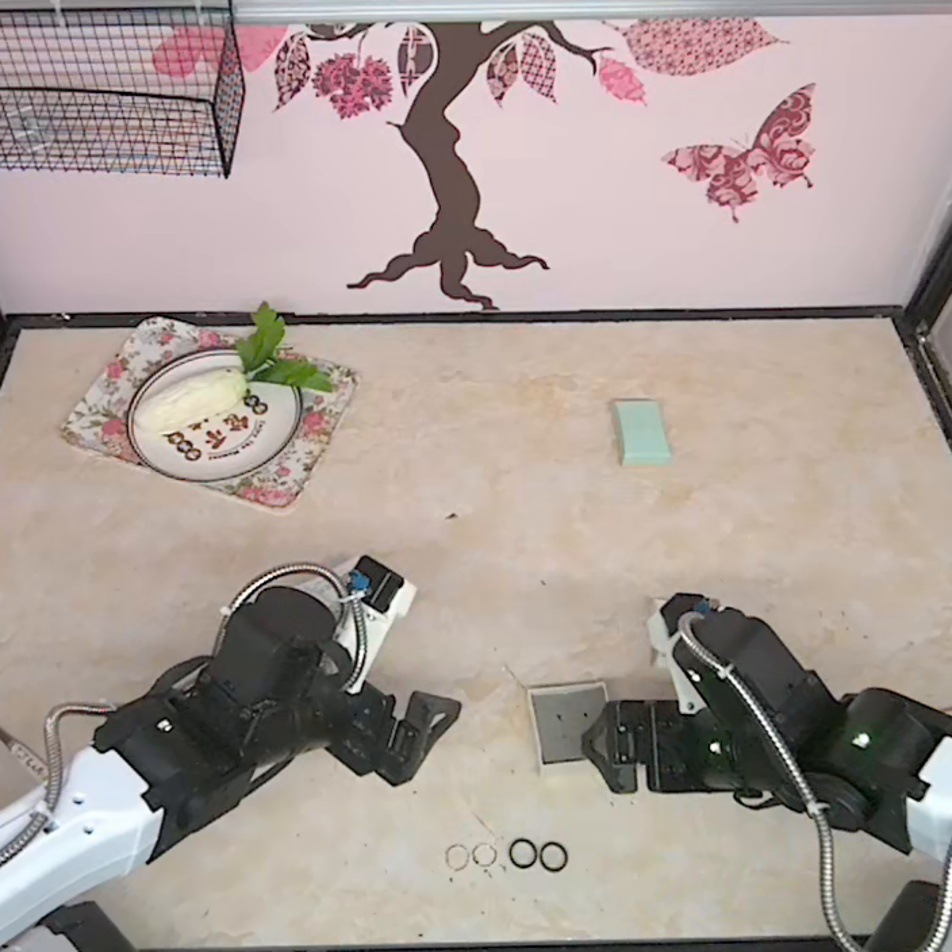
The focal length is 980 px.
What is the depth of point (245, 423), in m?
1.113
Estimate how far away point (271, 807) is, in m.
0.858
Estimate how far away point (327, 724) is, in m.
0.691
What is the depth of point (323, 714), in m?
0.690
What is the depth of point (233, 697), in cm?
61.8
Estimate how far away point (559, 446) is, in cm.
110.6
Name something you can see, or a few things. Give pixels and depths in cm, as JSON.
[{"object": "floral square tray", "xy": [179, 399], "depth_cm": 108.2}, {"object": "floral round plate", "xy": [199, 417], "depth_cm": 109.7}]
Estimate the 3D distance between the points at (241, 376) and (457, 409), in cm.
25.3
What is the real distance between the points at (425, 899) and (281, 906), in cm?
11.8
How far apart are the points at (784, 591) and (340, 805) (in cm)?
48.7
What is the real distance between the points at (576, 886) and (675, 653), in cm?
27.8
